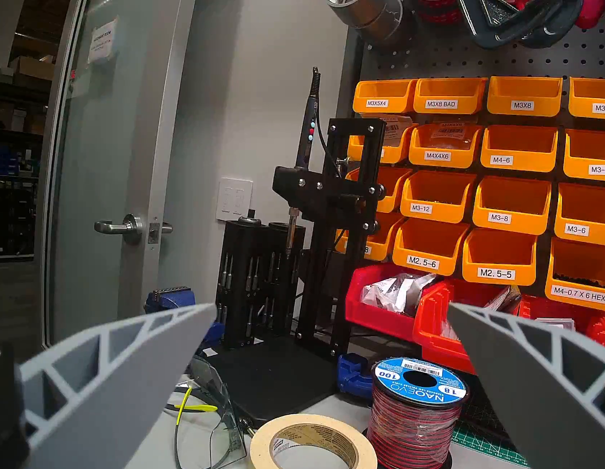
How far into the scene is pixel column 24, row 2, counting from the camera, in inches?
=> Approx. 146.4 in
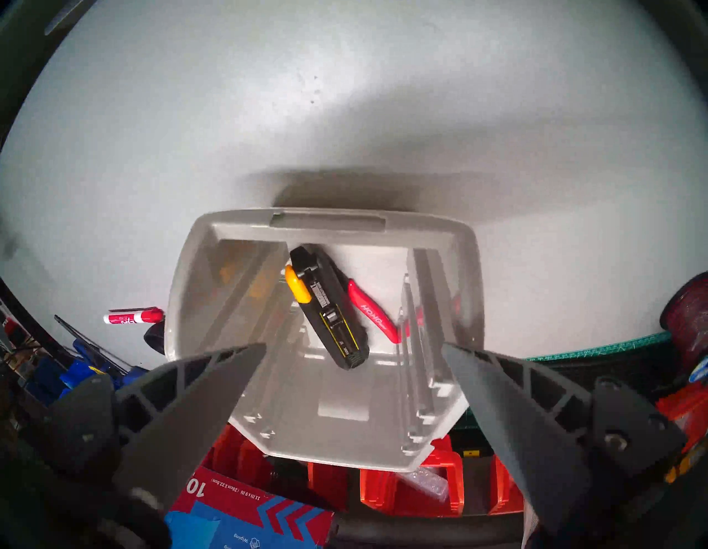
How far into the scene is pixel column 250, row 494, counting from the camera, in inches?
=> Approx. 9.7 in
